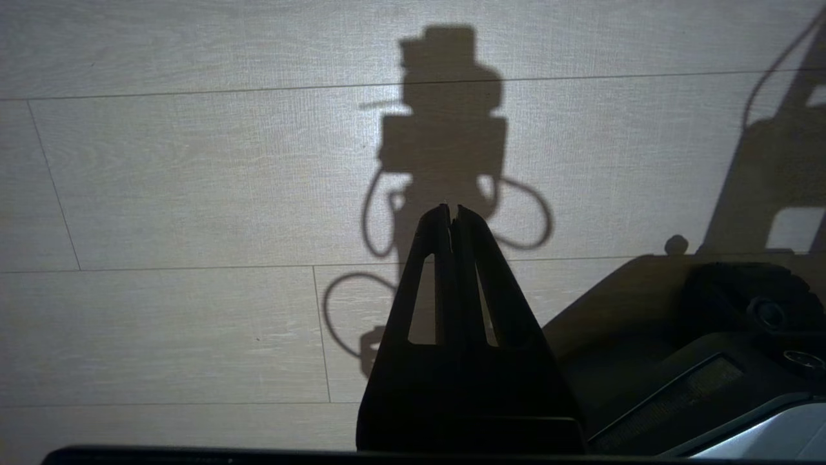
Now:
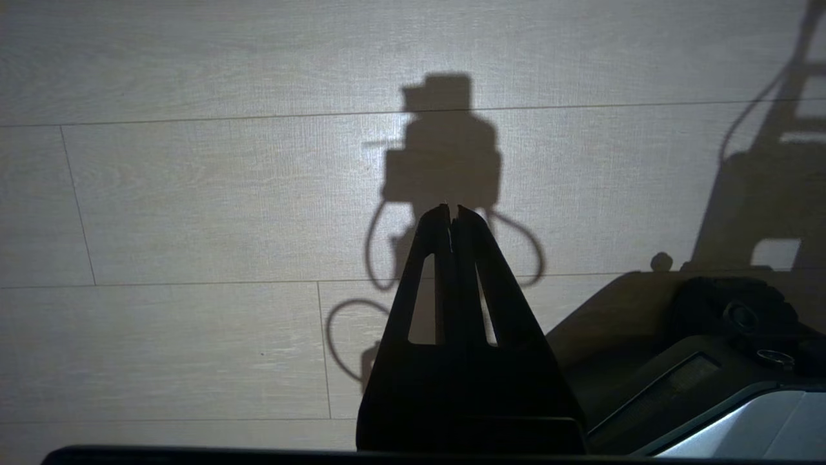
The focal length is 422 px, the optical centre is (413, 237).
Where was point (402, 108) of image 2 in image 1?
[401, 80]
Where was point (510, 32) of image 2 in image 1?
out of view
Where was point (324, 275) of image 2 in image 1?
[320, 259]
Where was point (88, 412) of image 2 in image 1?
[84, 396]
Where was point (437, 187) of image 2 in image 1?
[439, 166]
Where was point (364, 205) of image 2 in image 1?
[361, 185]
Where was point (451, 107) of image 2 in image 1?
[454, 79]
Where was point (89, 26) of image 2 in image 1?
out of view
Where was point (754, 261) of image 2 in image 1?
[770, 243]
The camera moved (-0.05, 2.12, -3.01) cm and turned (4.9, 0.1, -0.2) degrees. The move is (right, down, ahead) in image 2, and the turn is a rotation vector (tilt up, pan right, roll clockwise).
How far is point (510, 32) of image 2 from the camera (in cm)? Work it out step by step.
Match in image 1: out of view, so can't triangulate
Estimated depth ≈ 44.8 cm
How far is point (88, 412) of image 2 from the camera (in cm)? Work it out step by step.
Match in image 1: (84, 396)
Lens distortion: small
Corrected for the turn = (84, 396) rotated by (-4.9, -0.1, 0.2) degrees = (70, 438)
Shift in y = 438 - 412 = 26 px
Pixels from centre = 438 - 237 = 201 px
Depth = (focal length · move down - pixels from centre · move ahead) / shift = (422 · 2.12 - 201 · (-3.01)) / 26 = (894.64 - (-605.01)) / 26 = 1499.65 / 26 = 57.7 cm
